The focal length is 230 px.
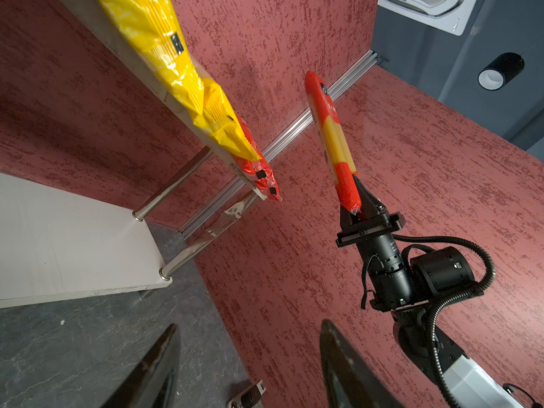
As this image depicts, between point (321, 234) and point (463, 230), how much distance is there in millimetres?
362

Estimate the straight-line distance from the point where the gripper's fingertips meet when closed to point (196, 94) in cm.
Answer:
13.4

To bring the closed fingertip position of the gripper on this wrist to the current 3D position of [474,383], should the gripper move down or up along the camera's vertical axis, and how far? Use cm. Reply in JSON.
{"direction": "down", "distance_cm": 14.7}

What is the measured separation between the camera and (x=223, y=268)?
32.21 inches

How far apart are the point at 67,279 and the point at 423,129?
94.2 cm

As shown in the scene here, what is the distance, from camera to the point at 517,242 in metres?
0.63

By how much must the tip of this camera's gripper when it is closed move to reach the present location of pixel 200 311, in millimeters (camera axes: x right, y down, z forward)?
(-194, 234, 539)

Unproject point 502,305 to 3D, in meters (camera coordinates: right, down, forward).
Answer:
(0.539, 0.224, 0.599)

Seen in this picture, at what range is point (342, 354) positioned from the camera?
0.08m

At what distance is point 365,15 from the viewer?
0.72 meters

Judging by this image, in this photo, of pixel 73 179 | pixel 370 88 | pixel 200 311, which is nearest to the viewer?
pixel 73 179

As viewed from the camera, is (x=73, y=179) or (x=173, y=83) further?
(x=73, y=179)

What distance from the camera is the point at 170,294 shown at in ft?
1.86

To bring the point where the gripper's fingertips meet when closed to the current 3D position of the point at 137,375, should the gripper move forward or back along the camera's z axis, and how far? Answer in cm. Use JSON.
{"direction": "back", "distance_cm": 2.9}

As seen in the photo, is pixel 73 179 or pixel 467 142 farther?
pixel 467 142

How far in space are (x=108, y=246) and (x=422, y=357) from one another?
0.52m

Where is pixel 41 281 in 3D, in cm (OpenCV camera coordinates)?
(-29.3, 9.1, 26.4)

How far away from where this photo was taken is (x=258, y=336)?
28.46 inches

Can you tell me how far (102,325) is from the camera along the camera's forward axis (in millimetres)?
366

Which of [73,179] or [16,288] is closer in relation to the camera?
[16,288]

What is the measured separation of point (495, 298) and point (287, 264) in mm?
507

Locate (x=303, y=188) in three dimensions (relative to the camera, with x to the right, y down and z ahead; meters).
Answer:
(0.104, -0.050, 0.820)

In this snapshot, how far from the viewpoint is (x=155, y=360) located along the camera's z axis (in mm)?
70

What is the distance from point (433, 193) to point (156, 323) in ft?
2.59

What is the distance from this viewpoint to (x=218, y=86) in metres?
0.17

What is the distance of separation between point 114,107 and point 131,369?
0.46 meters

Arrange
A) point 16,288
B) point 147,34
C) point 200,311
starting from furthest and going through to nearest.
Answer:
point 200,311 > point 16,288 > point 147,34
